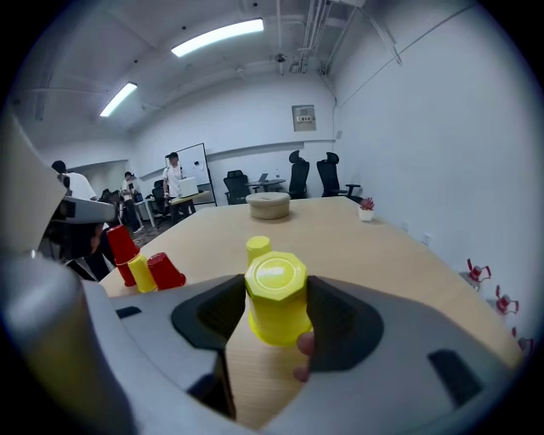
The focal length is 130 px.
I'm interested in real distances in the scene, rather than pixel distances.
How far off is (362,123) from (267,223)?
2.102m

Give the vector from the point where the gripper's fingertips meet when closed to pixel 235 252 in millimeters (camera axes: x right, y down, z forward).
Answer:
(-108, 55, 238)

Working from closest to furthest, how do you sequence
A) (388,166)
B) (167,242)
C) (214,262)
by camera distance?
(214,262)
(167,242)
(388,166)

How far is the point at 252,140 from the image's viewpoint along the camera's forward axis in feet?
8.025

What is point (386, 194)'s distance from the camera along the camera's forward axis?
4.202ft

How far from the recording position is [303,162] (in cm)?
174.9

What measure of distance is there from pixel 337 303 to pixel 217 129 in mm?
3280

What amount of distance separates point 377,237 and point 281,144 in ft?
8.801

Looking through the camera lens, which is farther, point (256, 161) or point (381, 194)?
point (256, 161)

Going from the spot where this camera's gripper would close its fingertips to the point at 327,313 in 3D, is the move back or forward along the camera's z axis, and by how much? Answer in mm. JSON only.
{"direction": "back", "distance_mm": 39}

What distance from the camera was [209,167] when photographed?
2752 mm

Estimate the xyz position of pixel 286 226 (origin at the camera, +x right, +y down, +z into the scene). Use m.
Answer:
(0.034, 0.044, 0.467)

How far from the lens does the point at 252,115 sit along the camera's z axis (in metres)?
2.241

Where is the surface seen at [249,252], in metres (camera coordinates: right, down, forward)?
(-0.052, 0.073, 0.235)

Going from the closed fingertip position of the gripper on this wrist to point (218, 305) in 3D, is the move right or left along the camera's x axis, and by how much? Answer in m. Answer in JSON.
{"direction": "left", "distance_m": 0.029}

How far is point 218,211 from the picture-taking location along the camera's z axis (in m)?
0.755

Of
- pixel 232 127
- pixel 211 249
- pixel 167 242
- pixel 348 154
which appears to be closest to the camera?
pixel 211 249

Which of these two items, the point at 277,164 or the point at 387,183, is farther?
the point at 277,164

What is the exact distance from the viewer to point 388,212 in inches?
49.94

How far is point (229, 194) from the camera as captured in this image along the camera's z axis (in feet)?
7.528

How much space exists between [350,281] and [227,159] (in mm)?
3098

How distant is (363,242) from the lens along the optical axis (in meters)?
0.320

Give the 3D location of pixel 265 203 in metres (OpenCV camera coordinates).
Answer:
(-0.045, -0.045, 0.516)

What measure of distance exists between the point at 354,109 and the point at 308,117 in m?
0.957

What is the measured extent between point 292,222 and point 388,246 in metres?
0.332

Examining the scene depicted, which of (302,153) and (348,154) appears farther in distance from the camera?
(302,153)

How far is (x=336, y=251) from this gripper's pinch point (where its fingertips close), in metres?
0.255
